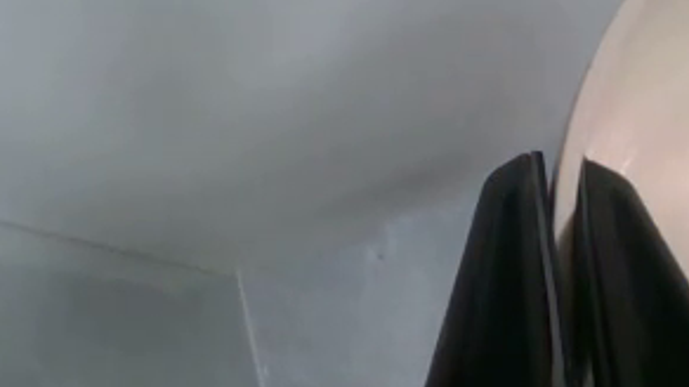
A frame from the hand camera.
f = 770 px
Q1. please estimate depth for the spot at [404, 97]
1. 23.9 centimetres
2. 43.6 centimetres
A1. 2.

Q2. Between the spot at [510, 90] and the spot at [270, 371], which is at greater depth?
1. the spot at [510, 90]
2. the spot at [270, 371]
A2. 2.

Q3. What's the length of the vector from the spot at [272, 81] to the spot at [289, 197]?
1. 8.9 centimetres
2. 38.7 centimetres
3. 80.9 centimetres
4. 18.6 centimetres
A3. 4.

